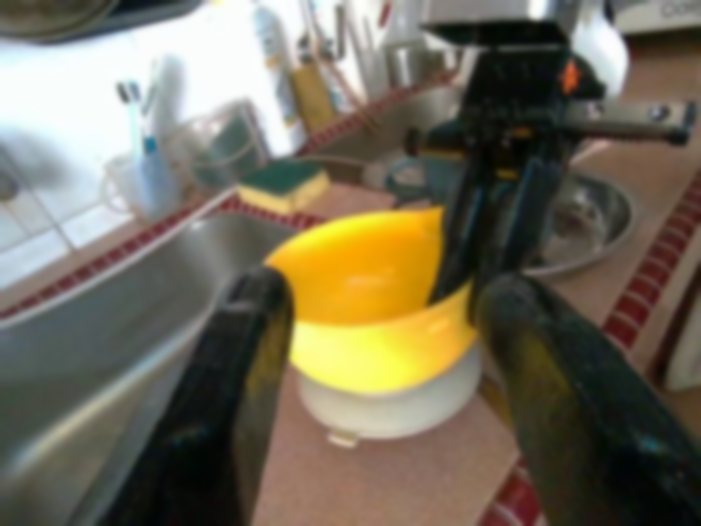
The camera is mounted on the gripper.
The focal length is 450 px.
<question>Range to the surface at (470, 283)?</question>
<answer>183 mm, roughly.</answer>
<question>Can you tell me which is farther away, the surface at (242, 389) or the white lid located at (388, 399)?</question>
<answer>The white lid located at (388, 399) lies farther out.</answer>
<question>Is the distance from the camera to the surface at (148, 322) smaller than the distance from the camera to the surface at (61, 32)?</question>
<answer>no</answer>
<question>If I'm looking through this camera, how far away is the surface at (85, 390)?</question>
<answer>The camera is 502 mm from the surface at (85, 390).</answer>
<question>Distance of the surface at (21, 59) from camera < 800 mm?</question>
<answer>yes</answer>
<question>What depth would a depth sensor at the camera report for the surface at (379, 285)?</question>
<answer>258 mm, roughly.</answer>
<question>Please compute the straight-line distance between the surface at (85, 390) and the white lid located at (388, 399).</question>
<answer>Close to 446 mm.</answer>
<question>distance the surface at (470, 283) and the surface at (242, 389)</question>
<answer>approx 137 mm</answer>
